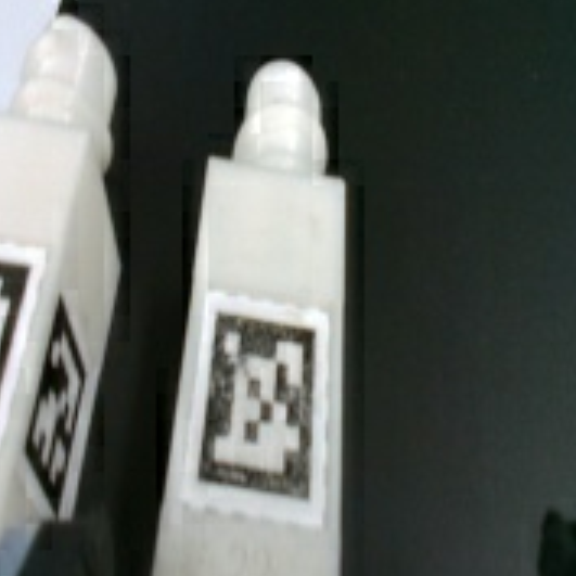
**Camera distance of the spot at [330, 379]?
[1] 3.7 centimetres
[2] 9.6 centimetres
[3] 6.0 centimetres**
[2]

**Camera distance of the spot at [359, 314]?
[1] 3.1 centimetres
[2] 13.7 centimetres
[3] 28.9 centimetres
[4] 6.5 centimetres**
[2]

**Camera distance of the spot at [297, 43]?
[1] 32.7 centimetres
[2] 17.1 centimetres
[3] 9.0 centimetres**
[2]

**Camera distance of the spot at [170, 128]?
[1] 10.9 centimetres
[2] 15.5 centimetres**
[2]

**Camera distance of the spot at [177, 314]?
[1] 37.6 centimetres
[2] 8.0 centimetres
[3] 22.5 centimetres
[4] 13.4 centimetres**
[4]

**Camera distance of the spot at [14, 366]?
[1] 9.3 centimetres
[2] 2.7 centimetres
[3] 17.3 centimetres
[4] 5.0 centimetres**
[1]

